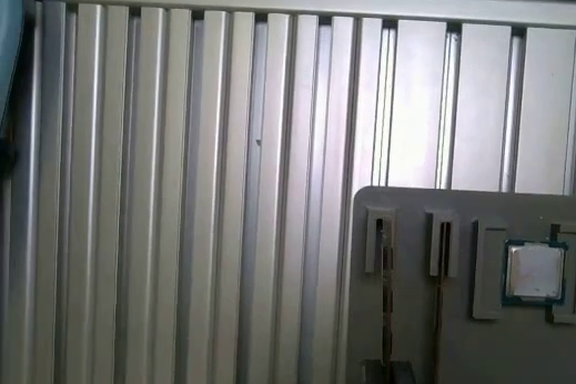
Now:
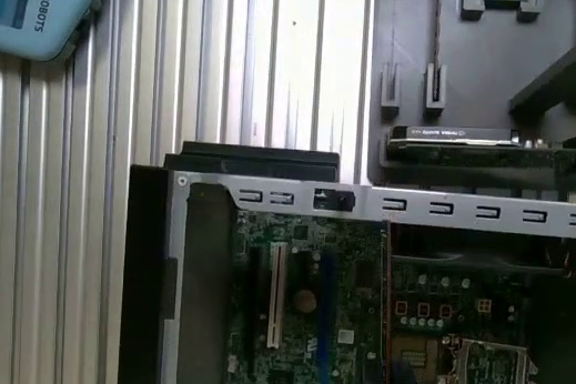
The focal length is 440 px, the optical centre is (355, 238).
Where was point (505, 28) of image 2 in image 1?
[528, 332]
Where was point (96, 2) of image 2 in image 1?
out of view
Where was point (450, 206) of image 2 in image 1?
out of view
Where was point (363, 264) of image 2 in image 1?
out of view
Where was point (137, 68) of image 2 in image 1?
[32, 359]
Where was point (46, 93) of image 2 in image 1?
out of view
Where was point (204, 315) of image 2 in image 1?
out of view
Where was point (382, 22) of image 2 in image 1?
[359, 320]
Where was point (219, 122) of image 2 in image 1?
out of view
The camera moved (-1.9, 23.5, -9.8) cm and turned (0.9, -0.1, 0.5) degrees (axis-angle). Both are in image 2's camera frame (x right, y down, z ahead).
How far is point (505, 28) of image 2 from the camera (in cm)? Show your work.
Same point in image 1: (528, 332)
Lens distortion: small
Without the rotation = (528, 332) rotated by (-0.9, 0.1, -0.5) degrees = (530, 338)
Parallax in y = 338 − 28 = 310 px
Pixels from centre = 338 − 238 = 100 px
Depth = (focal length × move down − pixels from centre × move ahead) / parallax = (440 × 23.5 − 100 × (-9.8)) / 310 = (10340 − (-980)) / 310 = 11320 / 310 = 36.5 cm
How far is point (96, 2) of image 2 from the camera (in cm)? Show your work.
Same point in image 1: out of view, so can't triangulate
Estimated depth ≈ 36.4 cm
